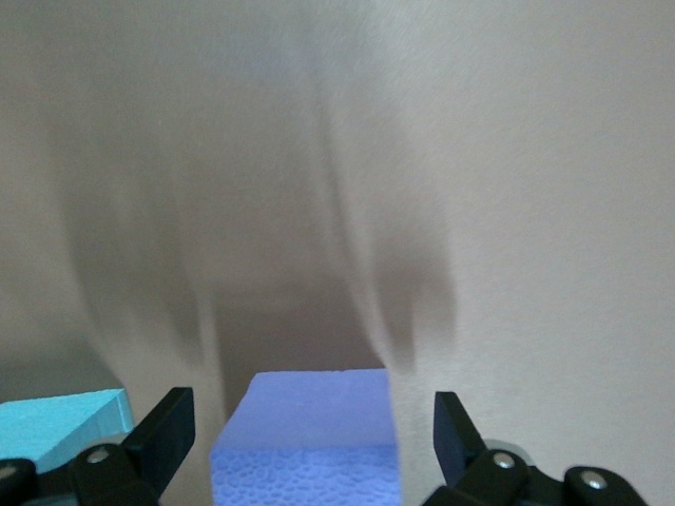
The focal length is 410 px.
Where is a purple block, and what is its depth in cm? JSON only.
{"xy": [308, 438], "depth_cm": 12.4}
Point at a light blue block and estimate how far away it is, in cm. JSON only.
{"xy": [45, 431], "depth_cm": 15.4}
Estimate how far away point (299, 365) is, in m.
0.180
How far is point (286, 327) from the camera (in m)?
0.178
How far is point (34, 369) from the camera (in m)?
0.184
